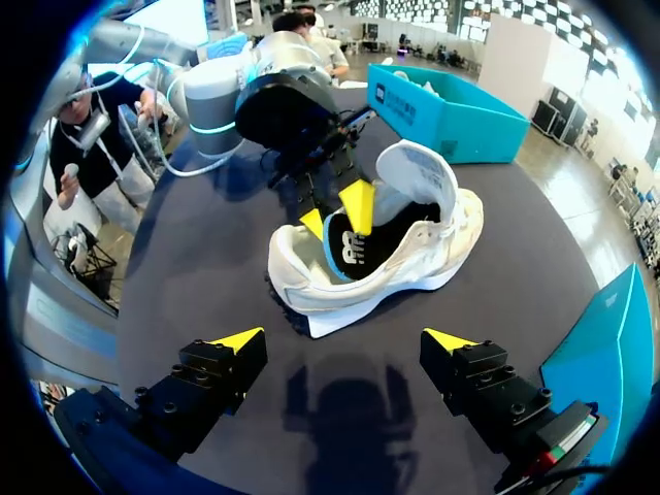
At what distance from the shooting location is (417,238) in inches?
6.87

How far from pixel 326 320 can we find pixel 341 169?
5.60 inches

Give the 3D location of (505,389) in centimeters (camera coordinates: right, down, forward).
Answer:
(5.7, 4.8, 4.9)

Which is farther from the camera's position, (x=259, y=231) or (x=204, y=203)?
(x=204, y=203)

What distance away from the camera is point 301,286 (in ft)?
0.515

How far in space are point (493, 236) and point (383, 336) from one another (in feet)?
0.798

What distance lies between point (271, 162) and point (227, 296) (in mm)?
279

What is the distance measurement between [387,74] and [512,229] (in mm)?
445

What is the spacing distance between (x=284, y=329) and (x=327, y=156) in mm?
187

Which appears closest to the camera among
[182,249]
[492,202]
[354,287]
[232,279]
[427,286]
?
[354,287]

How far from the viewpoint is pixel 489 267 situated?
0.264 meters

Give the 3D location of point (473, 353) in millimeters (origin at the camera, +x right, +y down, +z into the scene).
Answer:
(54, 42, 72)

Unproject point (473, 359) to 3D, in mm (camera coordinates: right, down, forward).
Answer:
(50, 41, 66)

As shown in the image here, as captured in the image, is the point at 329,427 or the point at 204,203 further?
the point at 204,203

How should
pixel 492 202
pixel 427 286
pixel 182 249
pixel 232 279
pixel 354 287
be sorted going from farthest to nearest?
pixel 492 202 > pixel 182 249 > pixel 232 279 > pixel 427 286 > pixel 354 287

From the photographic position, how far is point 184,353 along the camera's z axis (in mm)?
59

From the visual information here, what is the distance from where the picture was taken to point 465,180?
363 millimetres

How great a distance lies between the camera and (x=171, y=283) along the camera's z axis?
255 millimetres

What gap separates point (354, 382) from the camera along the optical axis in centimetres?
19.8

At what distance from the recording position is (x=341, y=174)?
17.1 cm

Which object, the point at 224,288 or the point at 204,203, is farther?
the point at 204,203

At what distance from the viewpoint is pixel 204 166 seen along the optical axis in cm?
41.1

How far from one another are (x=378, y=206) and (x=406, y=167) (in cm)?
5.2
